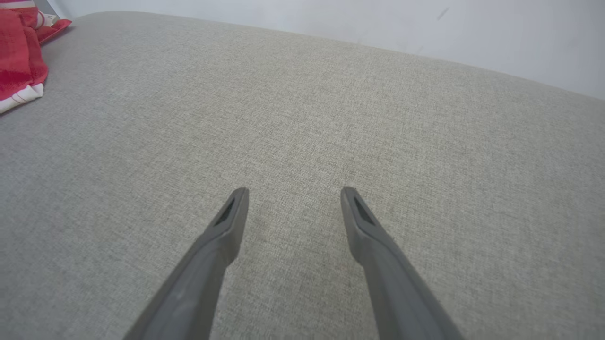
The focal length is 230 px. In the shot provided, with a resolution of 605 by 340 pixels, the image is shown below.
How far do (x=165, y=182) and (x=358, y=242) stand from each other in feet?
0.41

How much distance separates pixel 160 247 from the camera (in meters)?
0.12

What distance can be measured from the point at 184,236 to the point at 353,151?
11.3 centimetres

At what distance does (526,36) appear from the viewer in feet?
1.01

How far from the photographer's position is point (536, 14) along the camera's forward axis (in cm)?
28.7

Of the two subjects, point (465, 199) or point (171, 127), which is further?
point (171, 127)

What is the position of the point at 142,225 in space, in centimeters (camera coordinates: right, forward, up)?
(-8.9, 12.9, -3.2)

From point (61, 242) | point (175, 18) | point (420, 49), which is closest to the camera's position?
point (61, 242)

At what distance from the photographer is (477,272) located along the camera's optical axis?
11.1 centimetres

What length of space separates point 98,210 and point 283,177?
0.11 meters

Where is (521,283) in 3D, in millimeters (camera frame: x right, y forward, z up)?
(107, 107, -56)

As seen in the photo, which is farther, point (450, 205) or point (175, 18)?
point (175, 18)

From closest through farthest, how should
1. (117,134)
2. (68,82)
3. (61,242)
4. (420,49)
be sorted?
(61,242)
(117,134)
(68,82)
(420,49)

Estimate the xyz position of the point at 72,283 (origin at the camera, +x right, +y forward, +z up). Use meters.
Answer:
(-0.120, 0.116, -0.061)

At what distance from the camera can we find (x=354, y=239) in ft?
0.28

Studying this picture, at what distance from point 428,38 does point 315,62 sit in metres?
0.26

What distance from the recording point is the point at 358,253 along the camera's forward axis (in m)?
0.08

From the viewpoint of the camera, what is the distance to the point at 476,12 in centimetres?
31.5

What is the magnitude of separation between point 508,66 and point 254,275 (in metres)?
0.47

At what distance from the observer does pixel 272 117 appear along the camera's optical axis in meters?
0.17

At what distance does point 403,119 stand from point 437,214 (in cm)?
7.7

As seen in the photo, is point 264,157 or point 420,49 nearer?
point 264,157

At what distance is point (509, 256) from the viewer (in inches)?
4.50
